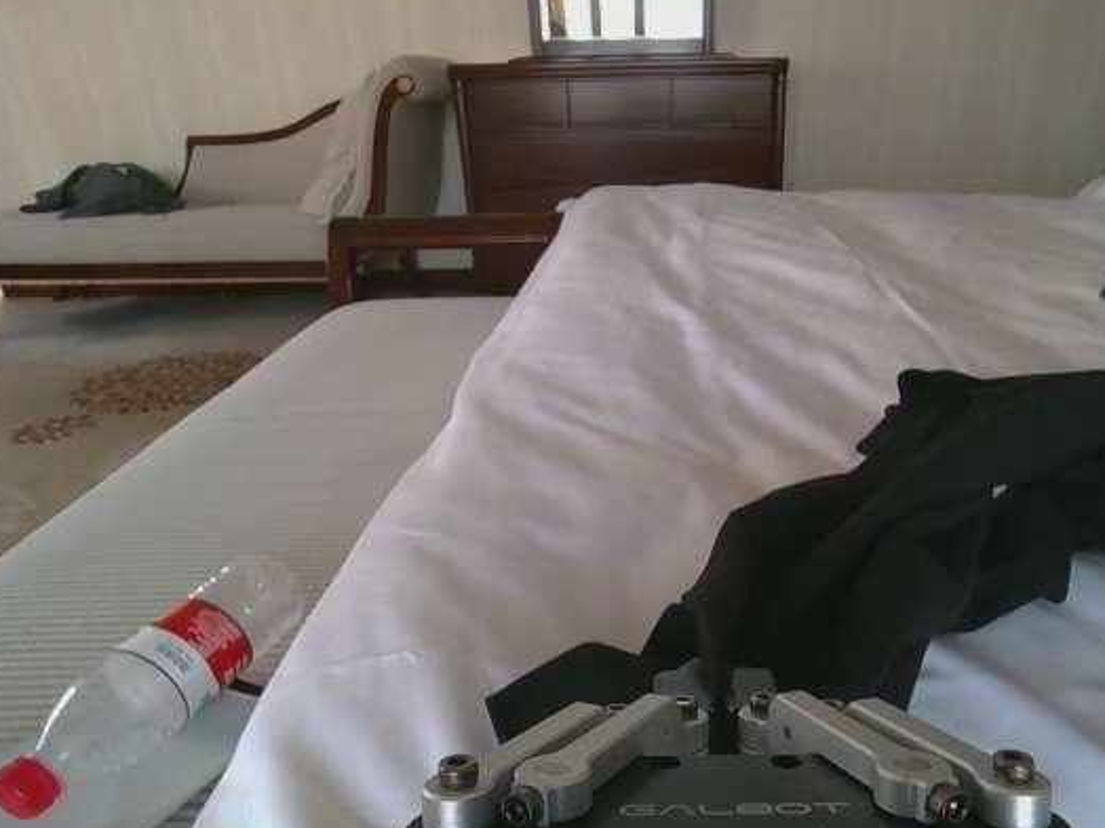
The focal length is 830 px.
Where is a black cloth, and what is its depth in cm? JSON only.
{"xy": [104, 188], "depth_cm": 308.2}
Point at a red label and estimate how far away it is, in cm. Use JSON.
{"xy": [203, 624], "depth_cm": 53.9}
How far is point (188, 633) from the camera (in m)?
0.53
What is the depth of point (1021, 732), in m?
0.29
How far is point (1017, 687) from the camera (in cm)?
30.8
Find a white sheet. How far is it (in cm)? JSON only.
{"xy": [705, 344], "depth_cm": 69.1}
